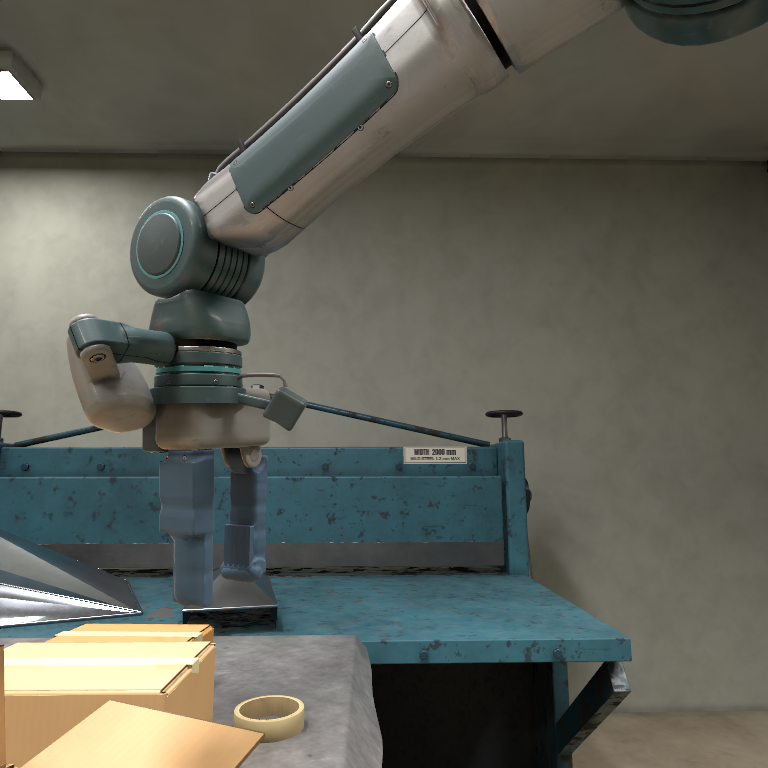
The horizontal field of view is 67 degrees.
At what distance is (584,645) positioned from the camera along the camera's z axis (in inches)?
50.87

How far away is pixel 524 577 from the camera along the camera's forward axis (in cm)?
211.1

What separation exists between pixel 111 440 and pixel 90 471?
0.866 m

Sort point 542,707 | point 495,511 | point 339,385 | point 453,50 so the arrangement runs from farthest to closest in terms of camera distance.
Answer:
point 339,385 > point 495,511 > point 542,707 > point 453,50

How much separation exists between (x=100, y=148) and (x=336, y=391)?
6.538 feet

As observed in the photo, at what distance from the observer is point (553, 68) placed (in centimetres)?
271.0

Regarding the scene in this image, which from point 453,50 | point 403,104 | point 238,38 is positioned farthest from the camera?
point 238,38

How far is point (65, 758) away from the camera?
413mm

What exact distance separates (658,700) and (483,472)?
1747 millimetres

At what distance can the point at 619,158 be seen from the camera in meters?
3.470

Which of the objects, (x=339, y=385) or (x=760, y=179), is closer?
(x=339, y=385)

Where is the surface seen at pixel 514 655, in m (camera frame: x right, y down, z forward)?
(0.292, 0.608, 1.285)

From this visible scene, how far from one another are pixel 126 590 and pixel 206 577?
1652mm

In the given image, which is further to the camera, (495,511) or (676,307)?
(676,307)

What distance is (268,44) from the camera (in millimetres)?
2557

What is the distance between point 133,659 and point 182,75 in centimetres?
285.0

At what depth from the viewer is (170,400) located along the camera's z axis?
402mm

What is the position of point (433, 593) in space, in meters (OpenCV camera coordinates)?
(0.157, 0.663, 1.816)

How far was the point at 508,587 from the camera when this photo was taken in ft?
6.282

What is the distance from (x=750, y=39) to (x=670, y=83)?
0.355m

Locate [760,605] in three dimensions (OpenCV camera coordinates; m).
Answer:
(2.012, 1.184, 3.066)

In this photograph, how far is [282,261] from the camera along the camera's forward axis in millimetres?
3314

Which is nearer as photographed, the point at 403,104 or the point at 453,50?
the point at 453,50
